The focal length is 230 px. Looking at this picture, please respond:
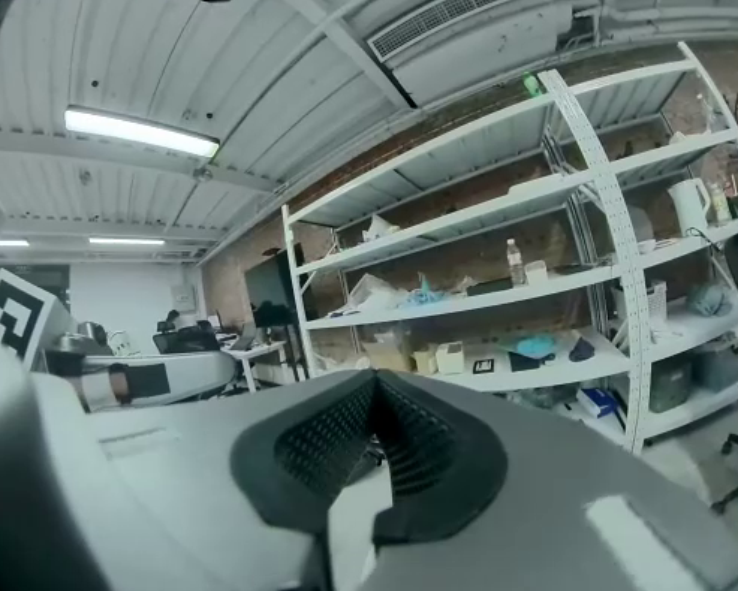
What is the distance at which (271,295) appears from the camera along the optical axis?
7.420ft

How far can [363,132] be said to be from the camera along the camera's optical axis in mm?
1733

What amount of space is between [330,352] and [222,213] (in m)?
2.97

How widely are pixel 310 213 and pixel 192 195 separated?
238.7 cm

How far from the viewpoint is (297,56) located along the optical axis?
102.7 centimetres

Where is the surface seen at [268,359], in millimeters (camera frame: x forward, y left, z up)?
(3145, 1441, -956)

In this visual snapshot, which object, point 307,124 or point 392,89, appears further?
point 307,124

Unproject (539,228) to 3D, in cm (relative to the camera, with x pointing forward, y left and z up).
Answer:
(123.2, -113.3, 41.3)

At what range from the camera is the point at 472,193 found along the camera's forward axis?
1432mm

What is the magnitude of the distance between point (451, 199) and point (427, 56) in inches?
40.03

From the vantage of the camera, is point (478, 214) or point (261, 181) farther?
point (261, 181)

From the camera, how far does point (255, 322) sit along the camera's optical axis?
257.2 cm

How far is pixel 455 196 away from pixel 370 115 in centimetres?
125.0

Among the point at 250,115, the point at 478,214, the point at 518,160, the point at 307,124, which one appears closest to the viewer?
the point at 478,214

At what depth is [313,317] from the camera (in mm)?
1887

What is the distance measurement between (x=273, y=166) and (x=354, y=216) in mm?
1407

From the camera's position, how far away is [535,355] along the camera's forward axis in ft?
2.94

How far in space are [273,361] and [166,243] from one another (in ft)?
11.36

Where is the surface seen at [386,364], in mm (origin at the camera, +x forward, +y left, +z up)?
(1373, -107, -421)

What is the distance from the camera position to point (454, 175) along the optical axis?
1.42 m

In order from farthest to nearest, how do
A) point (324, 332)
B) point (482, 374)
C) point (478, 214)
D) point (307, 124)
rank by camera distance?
point (324, 332)
point (307, 124)
point (482, 374)
point (478, 214)

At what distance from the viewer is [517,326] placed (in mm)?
1419
